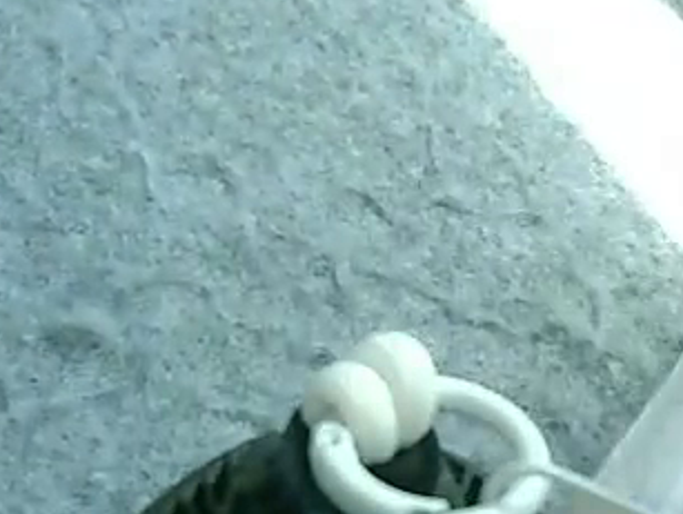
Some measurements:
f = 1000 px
### Determine whether the point at (488, 323) or the point at (414, 408) is closer to the camera. Reply in plain English.
Comparing how far the point at (488, 323) and the point at (414, 408) are from the camera, the nearer is the point at (414, 408).

### Determine whether the point at (621, 30) or the point at (354, 374) is closer to the camera. Reply in plain English.
Comparing how far the point at (621, 30) and the point at (354, 374) are from the camera, the nearer is the point at (354, 374).

### Determine whether the point at (583, 87) or the point at (437, 241) is closer to the camera. Reply in plain English.
Comparing how far the point at (583, 87) and the point at (437, 241) are from the camera, the nearer is the point at (437, 241).

